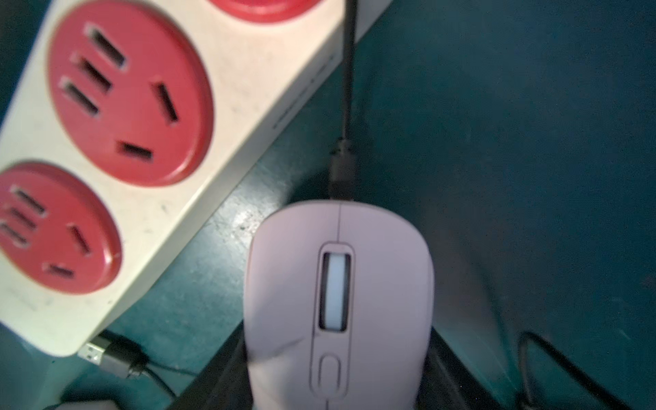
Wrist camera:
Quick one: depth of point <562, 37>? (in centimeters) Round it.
Its depth is about 6cm.
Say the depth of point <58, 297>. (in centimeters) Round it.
Roughly 7cm.
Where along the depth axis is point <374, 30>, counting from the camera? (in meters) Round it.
The camera is 0.07m from point <374, 30>.
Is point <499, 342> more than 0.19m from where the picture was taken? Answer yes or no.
No.
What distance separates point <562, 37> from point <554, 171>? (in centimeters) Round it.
I'd say 4cm.
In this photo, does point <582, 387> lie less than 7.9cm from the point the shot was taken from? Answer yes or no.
No.
